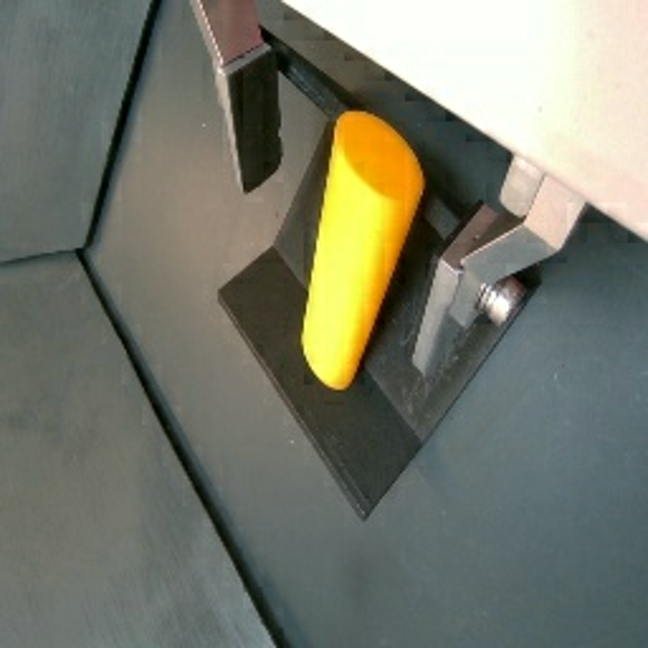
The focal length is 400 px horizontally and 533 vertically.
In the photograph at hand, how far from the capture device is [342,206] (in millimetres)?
129

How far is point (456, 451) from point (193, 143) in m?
0.226

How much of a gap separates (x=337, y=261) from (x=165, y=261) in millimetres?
202

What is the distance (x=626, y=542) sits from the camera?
6.19 inches

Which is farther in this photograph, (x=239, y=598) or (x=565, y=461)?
(x=239, y=598)

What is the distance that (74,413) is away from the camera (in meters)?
0.310

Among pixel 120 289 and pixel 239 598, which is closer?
pixel 239 598

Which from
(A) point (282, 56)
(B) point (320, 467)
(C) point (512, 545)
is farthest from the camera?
(B) point (320, 467)

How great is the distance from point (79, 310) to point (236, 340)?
17.2 centimetres

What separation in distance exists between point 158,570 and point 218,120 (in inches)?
9.19

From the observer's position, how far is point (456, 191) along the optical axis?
184mm

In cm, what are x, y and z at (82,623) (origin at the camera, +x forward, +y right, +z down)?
(25.9, -15.5, 14.9)

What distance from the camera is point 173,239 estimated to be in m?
0.295

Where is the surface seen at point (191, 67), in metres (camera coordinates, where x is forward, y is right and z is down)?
(0.273, -0.087, -0.134)

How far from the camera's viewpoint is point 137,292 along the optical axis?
32.5 cm

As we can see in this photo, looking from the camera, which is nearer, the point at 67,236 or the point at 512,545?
the point at 512,545

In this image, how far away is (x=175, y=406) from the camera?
12.13 inches

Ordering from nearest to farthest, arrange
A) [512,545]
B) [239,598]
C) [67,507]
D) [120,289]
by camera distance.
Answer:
[512,545] → [239,598] → [67,507] → [120,289]

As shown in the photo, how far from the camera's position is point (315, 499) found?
241 mm

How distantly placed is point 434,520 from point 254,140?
0.528 feet

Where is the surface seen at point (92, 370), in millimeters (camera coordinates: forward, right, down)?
(323, -185, 29)

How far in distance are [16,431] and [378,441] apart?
0.289m

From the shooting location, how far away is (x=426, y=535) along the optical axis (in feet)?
0.667
